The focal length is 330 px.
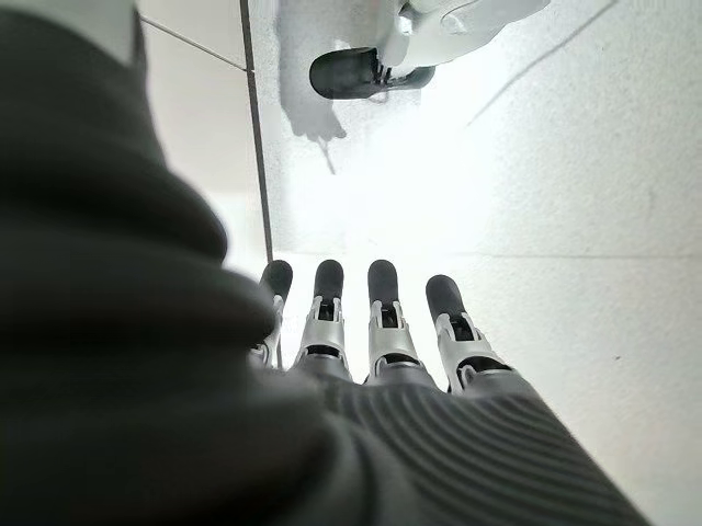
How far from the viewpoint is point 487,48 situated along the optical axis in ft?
1.42

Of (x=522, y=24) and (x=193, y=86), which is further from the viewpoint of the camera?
(x=522, y=24)

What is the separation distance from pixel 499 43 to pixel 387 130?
17.6 centimetres

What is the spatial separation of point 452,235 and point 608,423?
47.3cm

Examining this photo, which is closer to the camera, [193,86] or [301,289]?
[193,86]

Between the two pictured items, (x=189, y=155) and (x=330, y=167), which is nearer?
(x=189, y=155)

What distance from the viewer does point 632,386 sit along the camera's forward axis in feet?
1.85

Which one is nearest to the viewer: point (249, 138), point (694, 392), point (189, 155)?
point (189, 155)

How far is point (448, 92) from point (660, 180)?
333 mm

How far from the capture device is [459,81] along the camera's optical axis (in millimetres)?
449

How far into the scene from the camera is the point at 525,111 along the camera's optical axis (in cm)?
45.1

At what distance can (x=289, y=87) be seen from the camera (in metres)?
0.47

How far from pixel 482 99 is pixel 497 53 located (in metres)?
0.06

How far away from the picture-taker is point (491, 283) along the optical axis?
536 millimetres

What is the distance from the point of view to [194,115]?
0.981 ft

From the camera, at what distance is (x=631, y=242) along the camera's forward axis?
1.612 ft

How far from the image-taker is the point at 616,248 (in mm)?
497

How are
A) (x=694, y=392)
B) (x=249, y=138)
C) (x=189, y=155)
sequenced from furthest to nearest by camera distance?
1. (x=694, y=392)
2. (x=249, y=138)
3. (x=189, y=155)

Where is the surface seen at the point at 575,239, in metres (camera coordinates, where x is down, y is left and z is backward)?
(-0.040, -0.386, -0.500)

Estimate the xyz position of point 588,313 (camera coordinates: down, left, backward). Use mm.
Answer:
(80, -435, -535)

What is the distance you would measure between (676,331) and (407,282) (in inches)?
17.70

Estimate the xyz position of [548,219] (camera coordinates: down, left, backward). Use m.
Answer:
(-0.070, -0.341, -0.495)
